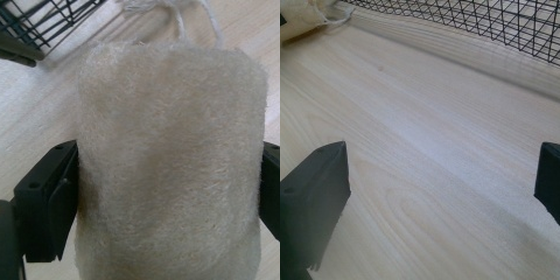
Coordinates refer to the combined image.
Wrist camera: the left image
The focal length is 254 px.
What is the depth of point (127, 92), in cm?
7.1
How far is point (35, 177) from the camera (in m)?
0.069
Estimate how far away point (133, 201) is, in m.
0.073
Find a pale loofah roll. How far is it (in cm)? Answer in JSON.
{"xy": [171, 158], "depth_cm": 7.1}
